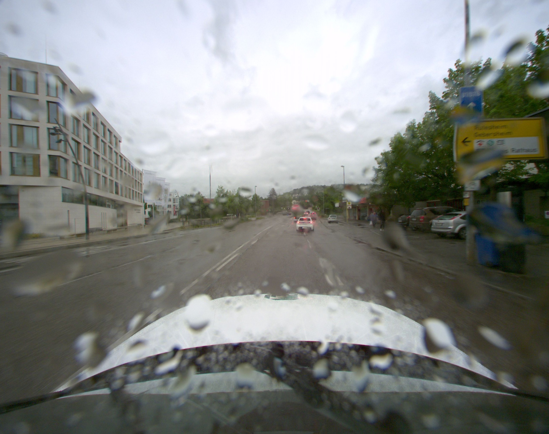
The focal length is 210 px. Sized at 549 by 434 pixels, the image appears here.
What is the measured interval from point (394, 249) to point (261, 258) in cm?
614

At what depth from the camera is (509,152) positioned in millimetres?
5847

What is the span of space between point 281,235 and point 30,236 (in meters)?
25.5

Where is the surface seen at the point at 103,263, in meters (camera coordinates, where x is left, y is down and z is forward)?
(5.89, 1.60, 6.93)

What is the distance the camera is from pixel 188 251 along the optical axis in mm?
9153

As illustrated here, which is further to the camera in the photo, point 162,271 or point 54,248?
point 54,248

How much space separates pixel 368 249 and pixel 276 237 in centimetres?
654

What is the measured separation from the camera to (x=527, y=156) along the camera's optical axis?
5.78 m

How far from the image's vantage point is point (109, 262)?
23.6 feet

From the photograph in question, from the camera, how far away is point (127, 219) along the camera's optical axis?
5865 centimetres

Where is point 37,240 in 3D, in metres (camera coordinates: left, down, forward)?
(29.29, 2.99, 24.98)

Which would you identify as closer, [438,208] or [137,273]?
[137,273]

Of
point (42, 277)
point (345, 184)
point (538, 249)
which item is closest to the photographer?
point (42, 277)

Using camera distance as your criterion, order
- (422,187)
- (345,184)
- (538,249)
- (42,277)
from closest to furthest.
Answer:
(42,277) → (538,249) → (422,187) → (345,184)

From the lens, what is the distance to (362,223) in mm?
29930

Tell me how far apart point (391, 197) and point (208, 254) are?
24.4 m

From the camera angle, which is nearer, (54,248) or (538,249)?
(538,249)

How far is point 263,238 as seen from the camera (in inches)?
550

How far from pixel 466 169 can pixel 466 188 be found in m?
0.58

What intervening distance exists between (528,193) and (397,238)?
53.9 feet

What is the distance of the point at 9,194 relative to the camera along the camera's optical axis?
24.3 m

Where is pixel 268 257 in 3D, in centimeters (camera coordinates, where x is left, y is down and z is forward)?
(35, 152, 768)

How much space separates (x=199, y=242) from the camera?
39.5 ft
